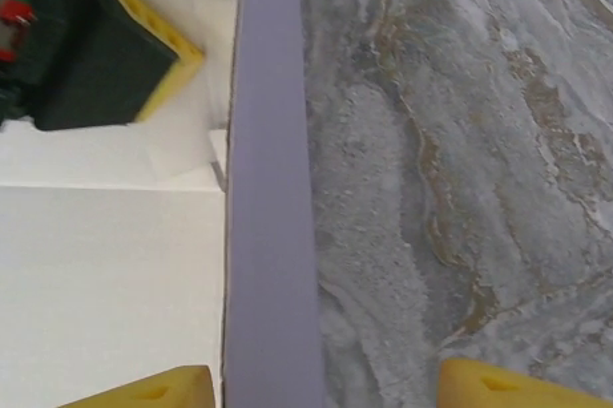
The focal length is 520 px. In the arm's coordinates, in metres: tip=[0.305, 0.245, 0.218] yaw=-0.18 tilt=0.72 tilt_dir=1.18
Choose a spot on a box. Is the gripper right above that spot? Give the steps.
Box: at (87, 262)
Where the gripper would land: (259, 350)
Offset right in the picture ≈ -0.093 m
Offset up in the picture ≈ 0.047 m
Picture right, in the arm's axes = (cos(yaw), sin(yaw)) = (cos(-0.18), sin(-0.18)) = (0.984, -0.179)
Picture up, in the arm's axes = (-sin(yaw), cos(yaw)) = (0.179, 0.984)
Move = offset right × picture right + offset up × picture up = -0.093 × (0.984, -0.179) + 0.047 × (0.179, 0.984) = (-0.083, 0.063) m
Target = tip + move = (0.305, 0.245) + (-0.083, 0.063) = (0.222, 0.308) m
Length of the move = √((-0.083)² + 0.063²) = 0.104 m
Lined up (within 0.02 m)? 0.104 ≥ 0.02, so no
